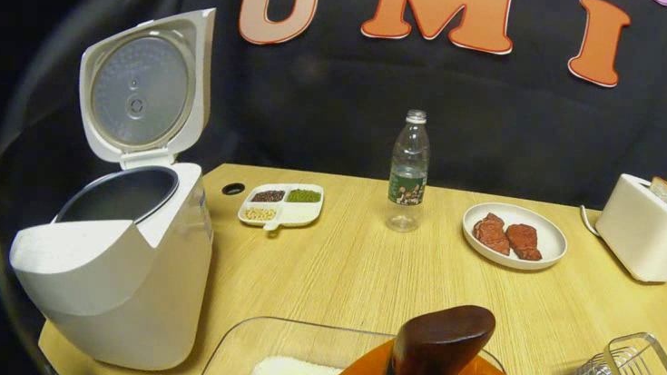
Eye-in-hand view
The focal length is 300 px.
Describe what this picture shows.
A light wooden table holds an open white rice cooker, a divided dish of grains and beans, a clear bottle, a plate with two pieces of meat, and other kitchen items, in front of a black backdrop with orange letters.
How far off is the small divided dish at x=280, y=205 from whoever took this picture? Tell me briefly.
I'd estimate 59.0 cm.
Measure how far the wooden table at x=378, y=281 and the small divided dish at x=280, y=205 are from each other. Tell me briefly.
Roughly 28.5 cm in a straight line.
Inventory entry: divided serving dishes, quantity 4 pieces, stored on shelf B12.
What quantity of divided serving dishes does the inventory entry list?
4 pieces
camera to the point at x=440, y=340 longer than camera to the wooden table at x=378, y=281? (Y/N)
N
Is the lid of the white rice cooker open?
Yes, the rice cooker's lid is raised.
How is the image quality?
Fairly clear, slightly soft
